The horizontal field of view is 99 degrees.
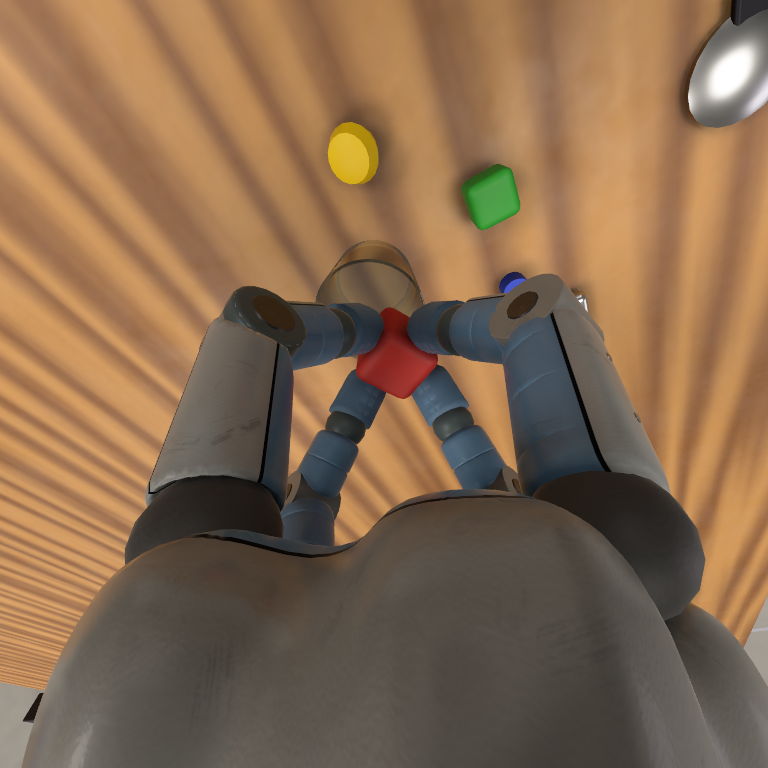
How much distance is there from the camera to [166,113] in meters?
0.196

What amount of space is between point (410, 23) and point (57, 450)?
1.740ft

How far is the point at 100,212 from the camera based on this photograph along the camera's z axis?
0.230 metres

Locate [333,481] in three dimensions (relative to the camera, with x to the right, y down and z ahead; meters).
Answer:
(-0.021, 0.041, 0.138)

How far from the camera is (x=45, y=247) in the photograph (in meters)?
0.246

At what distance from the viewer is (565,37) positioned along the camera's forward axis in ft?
0.571

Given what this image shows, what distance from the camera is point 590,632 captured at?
26 millimetres

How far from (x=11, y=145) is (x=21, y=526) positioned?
1.880ft

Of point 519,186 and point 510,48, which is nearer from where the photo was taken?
point 510,48

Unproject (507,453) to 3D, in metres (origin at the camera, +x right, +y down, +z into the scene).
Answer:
(0.143, 0.080, 0.381)

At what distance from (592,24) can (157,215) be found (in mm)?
282

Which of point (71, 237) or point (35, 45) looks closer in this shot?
point (35, 45)

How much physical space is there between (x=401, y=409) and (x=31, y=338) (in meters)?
0.344

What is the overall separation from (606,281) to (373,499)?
1.163 ft

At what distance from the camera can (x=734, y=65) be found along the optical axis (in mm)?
171

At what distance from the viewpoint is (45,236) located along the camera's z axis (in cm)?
24.1

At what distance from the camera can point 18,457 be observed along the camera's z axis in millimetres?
401

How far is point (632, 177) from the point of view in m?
0.212

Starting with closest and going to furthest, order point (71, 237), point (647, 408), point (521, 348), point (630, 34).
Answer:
point (521, 348), point (630, 34), point (71, 237), point (647, 408)

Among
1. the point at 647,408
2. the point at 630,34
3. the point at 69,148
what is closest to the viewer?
the point at 630,34

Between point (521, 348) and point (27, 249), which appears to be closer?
point (521, 348)

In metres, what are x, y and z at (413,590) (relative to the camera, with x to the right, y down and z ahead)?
(0.003, 0.018, 0.029)

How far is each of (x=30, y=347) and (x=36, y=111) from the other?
0.203m
